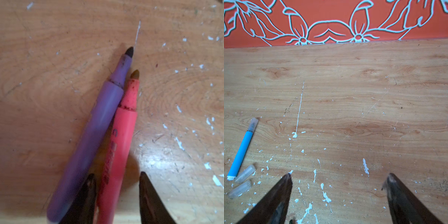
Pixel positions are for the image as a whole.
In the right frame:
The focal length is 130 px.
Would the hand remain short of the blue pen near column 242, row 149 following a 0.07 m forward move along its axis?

yes

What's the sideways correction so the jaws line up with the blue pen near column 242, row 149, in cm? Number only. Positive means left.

+21.8

